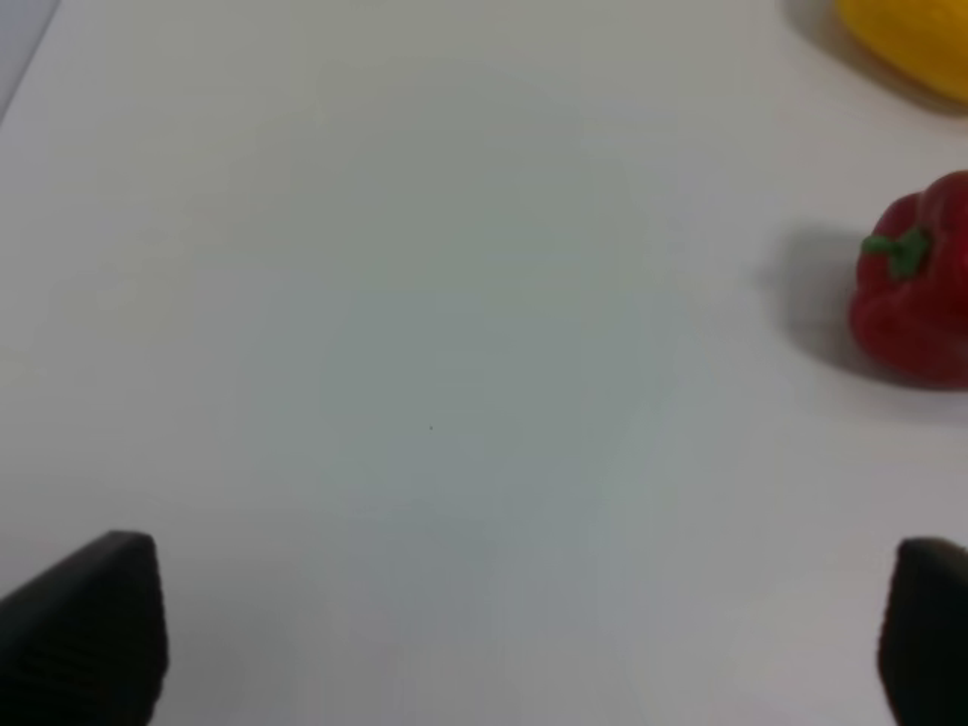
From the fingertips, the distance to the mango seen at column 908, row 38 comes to 40.7 cm.
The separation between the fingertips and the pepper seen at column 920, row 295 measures 28.3 cm.
